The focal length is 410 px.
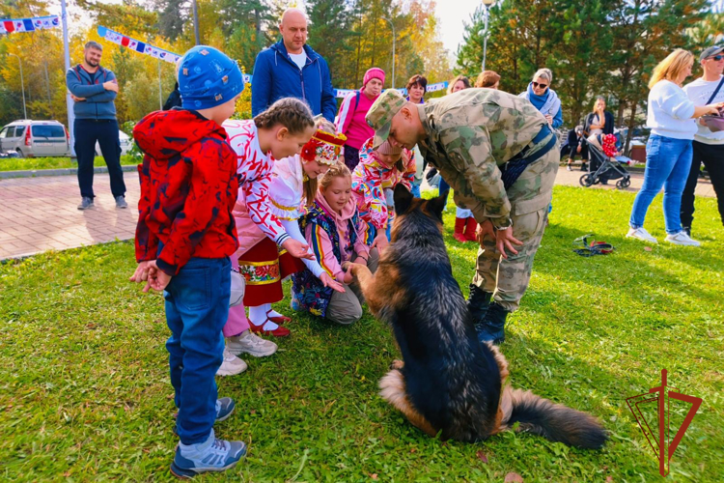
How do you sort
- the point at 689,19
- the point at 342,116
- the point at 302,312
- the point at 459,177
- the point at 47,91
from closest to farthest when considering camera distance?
the point at 459,177, the point at 302,312, the point at 342,116, the point at 689,19, the point at 47,91

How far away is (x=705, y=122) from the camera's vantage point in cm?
584

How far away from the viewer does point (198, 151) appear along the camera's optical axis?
1.83 metres

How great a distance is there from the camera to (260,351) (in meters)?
3.24

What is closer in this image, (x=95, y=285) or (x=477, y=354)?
(x=477, y=354)

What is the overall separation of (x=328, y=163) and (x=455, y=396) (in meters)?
1.93

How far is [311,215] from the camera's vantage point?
11.5ft

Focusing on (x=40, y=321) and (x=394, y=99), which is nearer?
(x=394, y=99)

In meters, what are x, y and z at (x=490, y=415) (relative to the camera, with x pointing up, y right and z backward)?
(-1.01, 0.75, -2.40)

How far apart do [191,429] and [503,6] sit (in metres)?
25.9

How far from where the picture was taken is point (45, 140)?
2078cm

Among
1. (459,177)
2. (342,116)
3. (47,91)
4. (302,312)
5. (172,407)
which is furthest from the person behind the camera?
(47,91)

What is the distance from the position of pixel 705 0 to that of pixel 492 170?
24.5 meters

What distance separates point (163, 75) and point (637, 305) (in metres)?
49.9

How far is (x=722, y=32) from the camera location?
1445 centimetres

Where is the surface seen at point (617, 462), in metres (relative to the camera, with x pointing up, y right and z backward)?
(-1.27, 1.47, -2.38)

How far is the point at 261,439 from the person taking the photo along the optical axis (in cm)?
245

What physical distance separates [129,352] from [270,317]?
113 cm

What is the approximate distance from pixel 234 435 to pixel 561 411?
1988mm

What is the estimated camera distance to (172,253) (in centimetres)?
183

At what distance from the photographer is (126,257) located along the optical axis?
5160mm

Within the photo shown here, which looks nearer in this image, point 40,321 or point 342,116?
point 40,321

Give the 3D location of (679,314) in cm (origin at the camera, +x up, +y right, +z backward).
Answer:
(-73, 319, -416)
